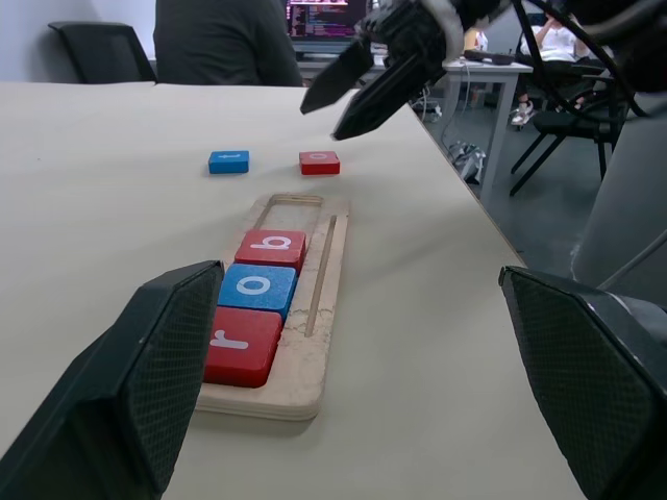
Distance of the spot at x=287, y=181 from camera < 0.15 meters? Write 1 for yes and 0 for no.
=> 0
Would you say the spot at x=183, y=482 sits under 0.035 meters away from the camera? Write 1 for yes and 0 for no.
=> 0
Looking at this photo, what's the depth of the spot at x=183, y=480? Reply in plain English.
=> It's about 0.086 meters away.
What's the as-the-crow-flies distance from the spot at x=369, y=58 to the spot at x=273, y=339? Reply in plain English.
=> roughly 0.245 meters
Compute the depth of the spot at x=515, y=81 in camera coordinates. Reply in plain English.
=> The camera is 1.148 meters from the spot at x=515, y=81.
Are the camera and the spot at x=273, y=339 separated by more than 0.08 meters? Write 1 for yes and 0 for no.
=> 1
